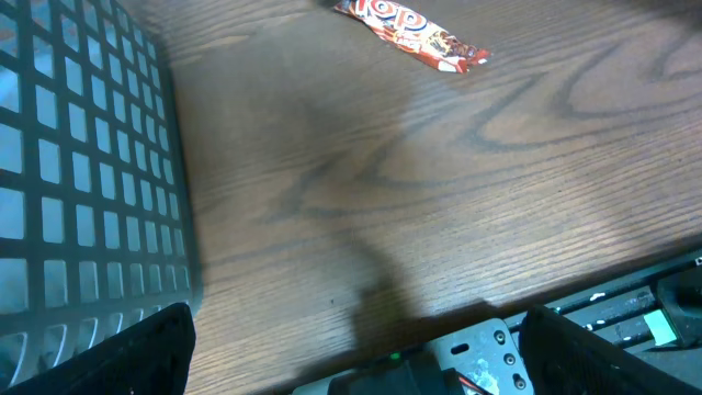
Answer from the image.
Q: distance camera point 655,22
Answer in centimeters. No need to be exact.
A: 37 centimeters
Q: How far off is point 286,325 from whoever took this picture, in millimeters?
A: 355 millimeters
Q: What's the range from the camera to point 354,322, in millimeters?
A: 347 millimeters
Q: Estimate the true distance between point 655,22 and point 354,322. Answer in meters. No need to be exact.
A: 0.44 meters
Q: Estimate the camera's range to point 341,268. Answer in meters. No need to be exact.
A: 0.36 meters
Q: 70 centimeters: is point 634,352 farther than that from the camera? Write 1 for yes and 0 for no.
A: 0
